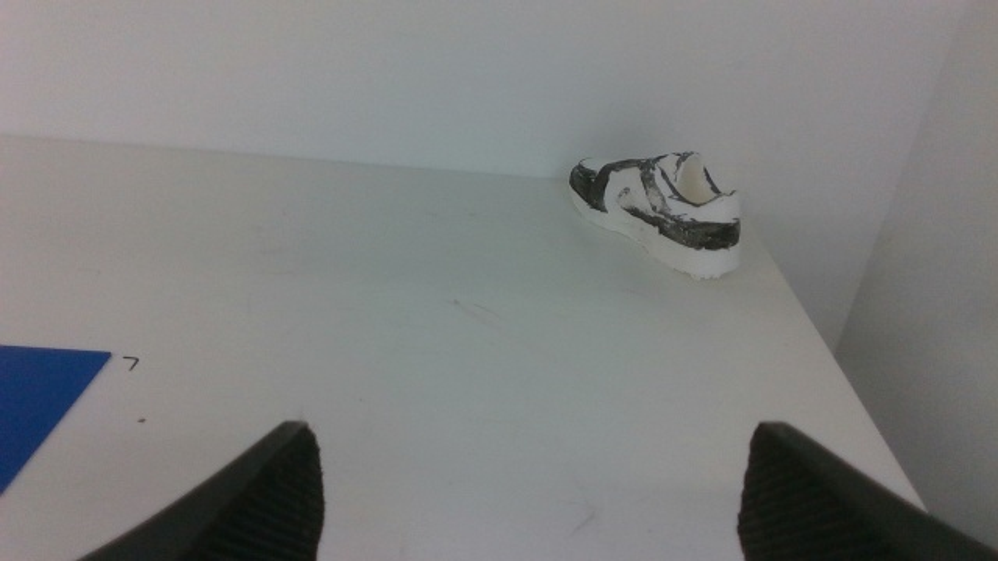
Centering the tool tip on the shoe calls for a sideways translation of 10.8 cm to the right.
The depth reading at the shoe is 51.5 cm.
